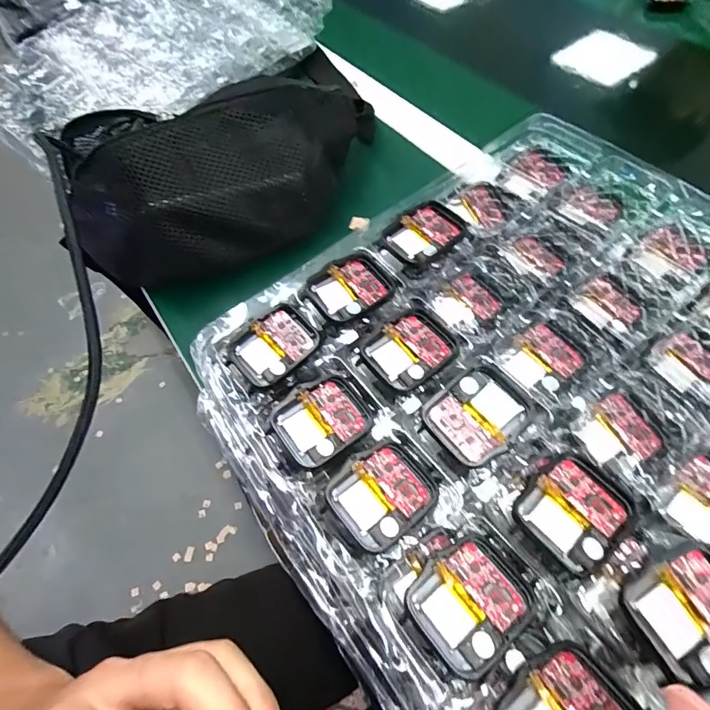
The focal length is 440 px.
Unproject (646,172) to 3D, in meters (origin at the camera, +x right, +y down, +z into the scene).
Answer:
(0.183, -0.115, 0.277)

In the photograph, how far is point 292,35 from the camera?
0.496m

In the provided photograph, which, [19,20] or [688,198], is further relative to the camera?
[19,20]

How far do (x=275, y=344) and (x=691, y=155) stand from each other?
1.212 meters

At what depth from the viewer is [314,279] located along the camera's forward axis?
247 mm

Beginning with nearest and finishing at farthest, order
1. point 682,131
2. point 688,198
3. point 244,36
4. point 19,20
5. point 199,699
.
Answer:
1. point 199,699
2. point 688,198
3. point 244,36
4. point 19,20
5. point 682,131

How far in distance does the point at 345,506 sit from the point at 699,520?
0.490ft

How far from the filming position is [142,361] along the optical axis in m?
1.188

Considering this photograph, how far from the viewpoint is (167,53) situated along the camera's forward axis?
18.14 inches

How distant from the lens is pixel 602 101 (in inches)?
41.83

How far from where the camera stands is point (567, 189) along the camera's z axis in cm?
28.2

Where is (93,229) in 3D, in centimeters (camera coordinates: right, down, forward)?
(-21.8, -10.5, 36.6)

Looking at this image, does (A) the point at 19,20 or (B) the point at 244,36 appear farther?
(A) the point at 19,20

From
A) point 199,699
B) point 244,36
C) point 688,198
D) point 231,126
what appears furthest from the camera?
point 244,36

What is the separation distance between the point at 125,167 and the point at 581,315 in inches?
12.91

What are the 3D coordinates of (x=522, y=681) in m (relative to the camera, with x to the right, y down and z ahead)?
(0.058, 0.113, 0.152)

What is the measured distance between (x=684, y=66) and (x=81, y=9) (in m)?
1.143

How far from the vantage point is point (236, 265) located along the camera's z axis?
1.205 feet

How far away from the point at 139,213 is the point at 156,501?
0.907 m

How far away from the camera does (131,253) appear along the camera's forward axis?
0.365 meters

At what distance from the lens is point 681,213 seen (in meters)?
0.262

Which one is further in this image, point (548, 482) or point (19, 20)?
point (19, 20)

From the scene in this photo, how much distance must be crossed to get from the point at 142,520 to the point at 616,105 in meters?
1.498
